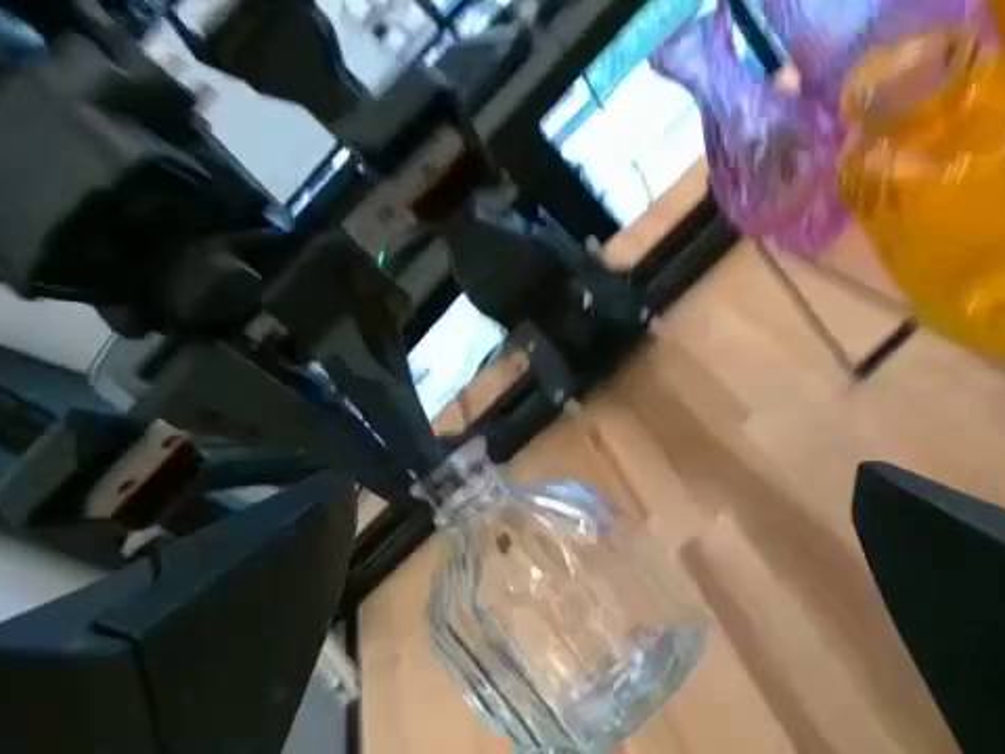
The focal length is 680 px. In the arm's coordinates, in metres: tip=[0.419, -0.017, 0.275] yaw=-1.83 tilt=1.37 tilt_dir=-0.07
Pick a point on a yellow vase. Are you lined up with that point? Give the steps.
Yellow vase: at (970, 195)
Where the gripper would land if lowered straight down: below the image
Error right in the image ≈ 0.086 m
Error up in the image ≈ 0.100 m
Image right, in the arm's axes = (cos(yaw), sin(yaw)) = (cos(-1.83), sin(-1.83)) = (-0.256, -0.967)
Image up, in the arm's axes = (-sin(yaw), cos(yaw)) = (0.967, -0.256)
Move = error right × image right + error up × image up = 0.086 × (-0.256, -0.967) + 0.100 × (0.967, -0.256) = (0.075, -0.109) m
New position = tip + move = (0.419, -0.017) + (0.075, -0.109) = (0.494, -0.126) m
Length of the move = √(0.075² + (-0.109)²) = 0.132 m
Lined up (within 0.02 m)? 0.132 ≥ 0.02, so no
